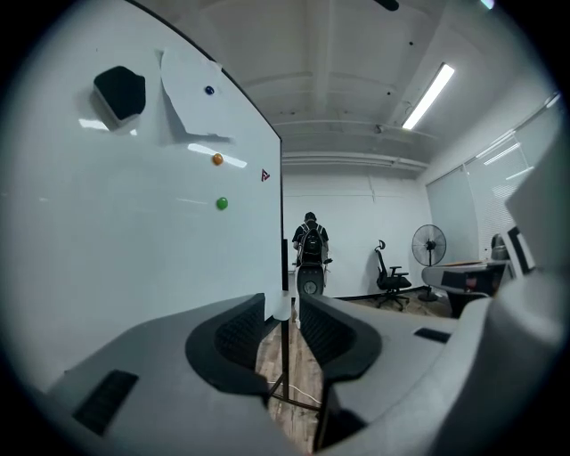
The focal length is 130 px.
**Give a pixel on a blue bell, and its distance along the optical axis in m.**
I don't see a blue bell.

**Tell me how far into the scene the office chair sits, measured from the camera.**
The distance between the camera and the office chair comes out to 2.00 m.

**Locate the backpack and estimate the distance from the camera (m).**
(310, 242), 1.66 m

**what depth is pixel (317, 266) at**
The scene depth at pixel (317, 266) is 1.58 m.

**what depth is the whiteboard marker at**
I don't see a whiteboard marker.

